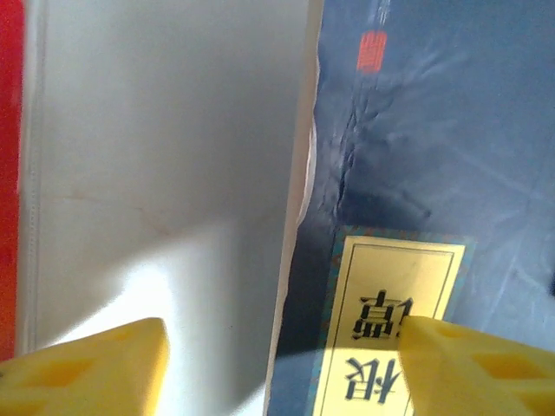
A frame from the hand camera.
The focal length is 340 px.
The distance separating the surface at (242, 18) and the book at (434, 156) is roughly 8 centimeters.
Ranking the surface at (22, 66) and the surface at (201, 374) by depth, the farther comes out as the surface at (201, 374).
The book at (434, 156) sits 8 centimeters from the camera.
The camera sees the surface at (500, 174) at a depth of 8 centimeters.
